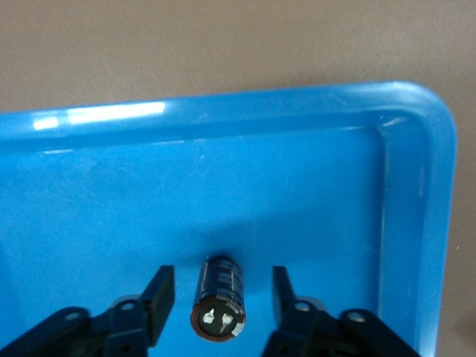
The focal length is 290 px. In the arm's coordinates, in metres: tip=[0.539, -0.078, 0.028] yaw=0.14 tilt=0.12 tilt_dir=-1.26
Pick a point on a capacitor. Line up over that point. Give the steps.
Capacitor: pixel (217, 316)
Spot straight below the gripper: (222, 290)
Error right in the picture ≈ -0.002 m
Error up in the picture ≈ -0.007 m
Picture right, in the arm's axes = (cos(yaw), sin(yaw)) = (cos(0.14), sin(0.14)) = (0.990, 0.140)
Picture up, in the arm's axes = (-sin(yaw), cos(yaw)) = (-0.140, 0.990)
Move = error right · picture right + error up · picture up = -0.002 · (0.990, 0.140) + (-0.007) · (-0.140, 0.990) = (-0.001, -0.007) m
New position = tip + move = (0.539, -0.078) + (-0.001, -0.007) = (0.538, -0.085) m
Length of the move = √((-0.001)² + (-0.007)²) = 0.007 m
Lined up before moving (within 0.02 m)? 0.007 < 0.02, so yes
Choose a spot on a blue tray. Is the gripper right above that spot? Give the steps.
Blue tray: pixel (324, 182)
Spot straight below the gripper: (222, 290)
Error right in the picture ≈ 0.067 m
Error up in the picture ≈ 0.055 m
Picture right, in the arm's axes = (cos(yaw), sin(yaw)) = (cos(0.14), sin(0.14)) = (0.990, 0.140)
Picture up, in the arm's axes = (-sin(yaw), cos(yaw)) = (-0.140, 0.990)
Move = error right · picture right + error up · picture up = 0.067 · (0.990, 0.140) + 0.055 · (-0.140, 0.990) = (0.059, 0.064) m
New position = tip + move = (0.539, -0.078) + (0.059, 0.064) = (0.598, -0.014) m
Length of the move = √(0.059² + 0.064²) = 0.087 m
Lined up (within 0.02 m)? 0.087 ≥ 0.02, so no
